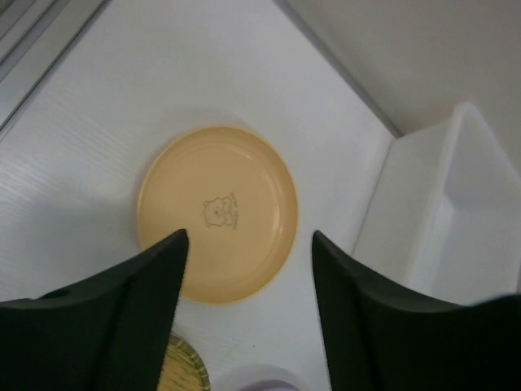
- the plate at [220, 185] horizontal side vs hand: Left
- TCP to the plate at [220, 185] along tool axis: 16.6 cm
